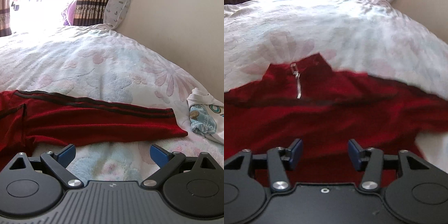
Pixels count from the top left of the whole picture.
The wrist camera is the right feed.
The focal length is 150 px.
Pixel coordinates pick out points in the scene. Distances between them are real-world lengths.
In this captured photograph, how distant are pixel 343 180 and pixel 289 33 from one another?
0.54 m

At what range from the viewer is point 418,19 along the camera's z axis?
55.91 inches

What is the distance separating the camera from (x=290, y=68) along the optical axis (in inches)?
14.92

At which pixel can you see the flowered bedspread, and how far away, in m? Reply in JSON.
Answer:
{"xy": [301, 27], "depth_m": 0.574}

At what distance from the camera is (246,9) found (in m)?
0.77

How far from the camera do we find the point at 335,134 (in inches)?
10.73

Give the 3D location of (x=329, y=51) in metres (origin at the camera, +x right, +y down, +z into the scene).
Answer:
(-0.019, -0.198, 0.473)

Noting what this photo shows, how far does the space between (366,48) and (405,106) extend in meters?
0.29

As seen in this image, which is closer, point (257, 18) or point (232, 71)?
point (232, 71)

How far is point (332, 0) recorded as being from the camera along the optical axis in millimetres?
1051

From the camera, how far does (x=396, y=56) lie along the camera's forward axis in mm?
506

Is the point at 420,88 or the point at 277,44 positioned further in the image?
the point at 277,44

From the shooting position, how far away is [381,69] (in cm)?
44.2

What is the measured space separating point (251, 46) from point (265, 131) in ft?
1.26

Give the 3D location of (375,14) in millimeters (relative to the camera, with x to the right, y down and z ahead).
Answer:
(290, -686, 899)

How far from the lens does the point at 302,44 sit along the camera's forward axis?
0.48 metres

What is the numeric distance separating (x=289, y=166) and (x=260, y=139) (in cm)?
17.9

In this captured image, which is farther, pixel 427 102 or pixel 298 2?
pixel 298 2
